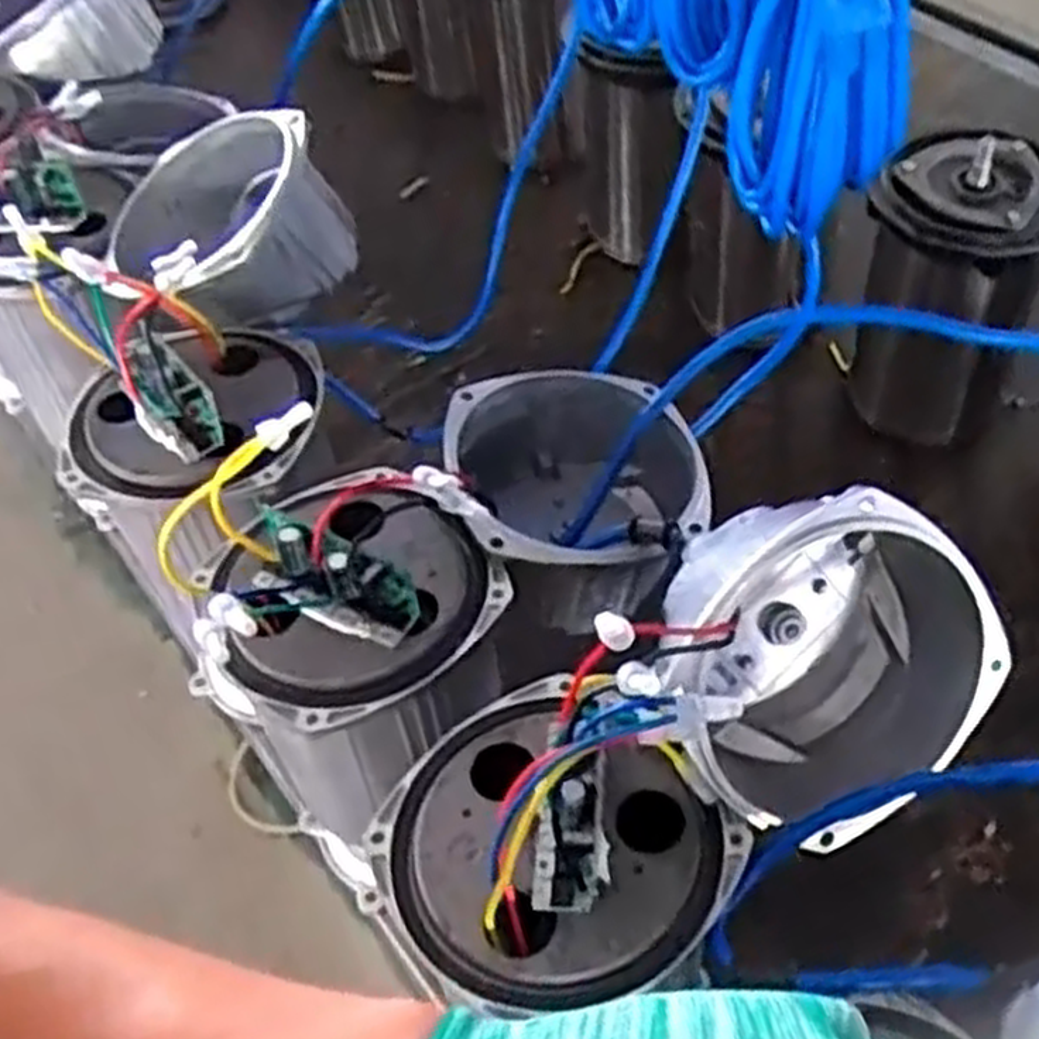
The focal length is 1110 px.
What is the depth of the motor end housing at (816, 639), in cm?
46.7
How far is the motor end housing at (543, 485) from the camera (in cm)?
59.0
